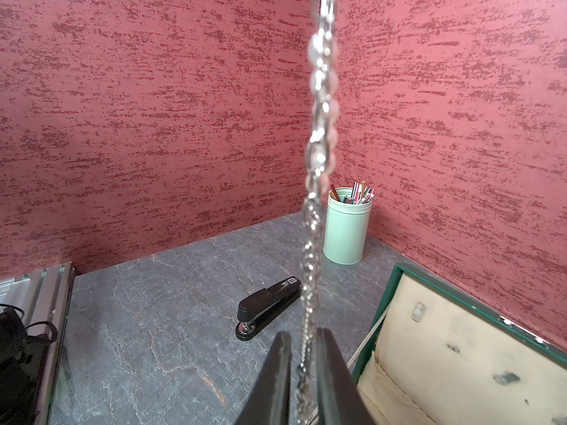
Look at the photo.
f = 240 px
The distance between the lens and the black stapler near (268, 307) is 44.0 cm.
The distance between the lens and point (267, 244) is 67.1 cm.
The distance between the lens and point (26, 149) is 49.7 cm.
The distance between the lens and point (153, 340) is 42.8 cm.
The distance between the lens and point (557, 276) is 40.0 cm.
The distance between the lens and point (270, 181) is 82.5 cm.
